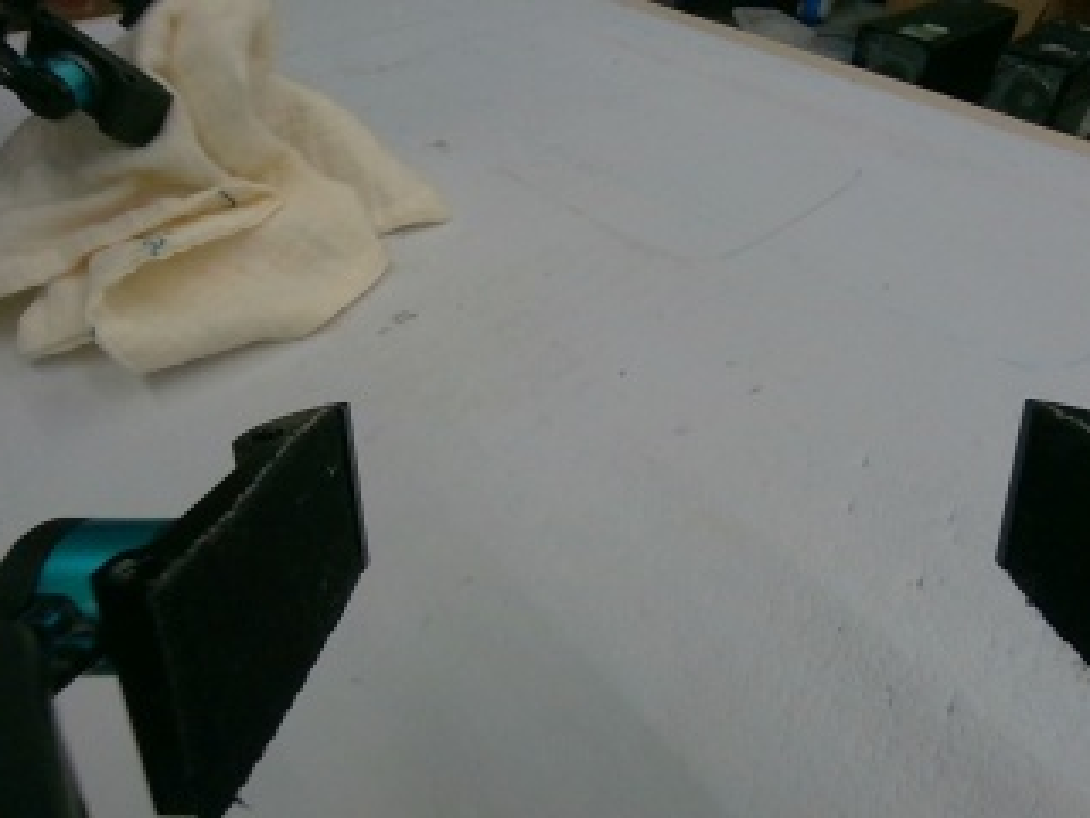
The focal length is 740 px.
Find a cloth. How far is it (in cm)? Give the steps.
Location: (195, 243)
Edge pixels: (32, 356), (316, 95)
Size in the image = sqrt((316 - 32)^2 + (356 - 95)^2) = 386 px
Real size: about 14.1 cm
Depth = focal length * real size / size in the image = 740 * 14.1 / 386 = 27.0 cm
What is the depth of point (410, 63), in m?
0.451
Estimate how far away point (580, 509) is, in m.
0.207
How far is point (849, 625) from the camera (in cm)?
18.3
